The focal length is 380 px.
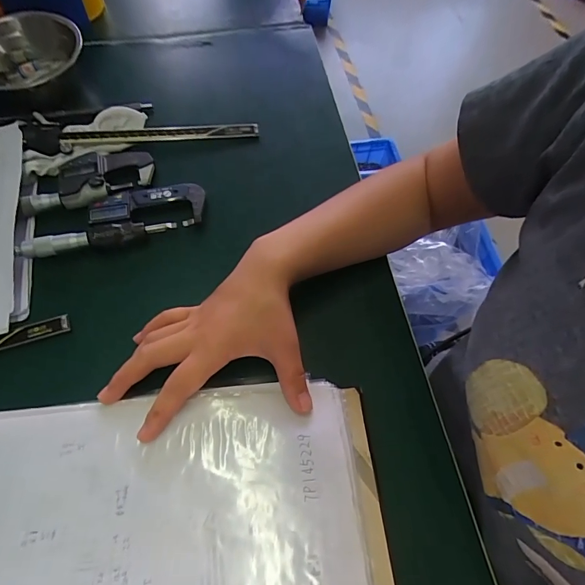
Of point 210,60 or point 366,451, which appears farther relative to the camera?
point 210,60

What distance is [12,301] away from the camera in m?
0.32

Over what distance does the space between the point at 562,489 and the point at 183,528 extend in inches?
8.52

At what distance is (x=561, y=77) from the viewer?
0.21 m

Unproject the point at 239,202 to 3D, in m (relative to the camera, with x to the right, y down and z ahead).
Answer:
(-0.055, -0.091, 0.395)

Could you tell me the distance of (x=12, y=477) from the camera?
0.24 meters

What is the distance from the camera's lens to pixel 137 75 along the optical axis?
52.8cm

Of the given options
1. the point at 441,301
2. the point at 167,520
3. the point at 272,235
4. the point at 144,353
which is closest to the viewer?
the point at 167,520

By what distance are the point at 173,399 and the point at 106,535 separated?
9.5cm

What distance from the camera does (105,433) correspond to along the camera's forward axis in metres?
0.26

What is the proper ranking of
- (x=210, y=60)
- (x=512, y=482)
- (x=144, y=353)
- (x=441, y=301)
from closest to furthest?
(x=512, y=482), (x=144, y=353), (x=210, y=60), (x=441, y=301)

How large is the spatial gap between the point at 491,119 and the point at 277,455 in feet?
0.84

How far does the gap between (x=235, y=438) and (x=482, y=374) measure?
0.17m

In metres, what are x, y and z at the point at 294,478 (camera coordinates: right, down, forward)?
(0.001, 0.127, 0.257)

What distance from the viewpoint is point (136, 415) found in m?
0.27

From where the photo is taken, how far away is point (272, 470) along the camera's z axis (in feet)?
0.85

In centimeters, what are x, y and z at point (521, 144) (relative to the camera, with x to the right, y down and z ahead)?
(13.0, -8.4, 23.2)

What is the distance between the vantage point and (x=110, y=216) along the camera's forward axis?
35.3 centimetres

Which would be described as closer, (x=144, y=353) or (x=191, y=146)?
(x=144, y=353)

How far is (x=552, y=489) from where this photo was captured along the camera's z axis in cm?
18.9

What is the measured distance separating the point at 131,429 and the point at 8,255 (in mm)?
200

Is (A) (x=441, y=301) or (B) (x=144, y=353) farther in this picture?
(A) (x=441, y=301)

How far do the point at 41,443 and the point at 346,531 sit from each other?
218 millimetres
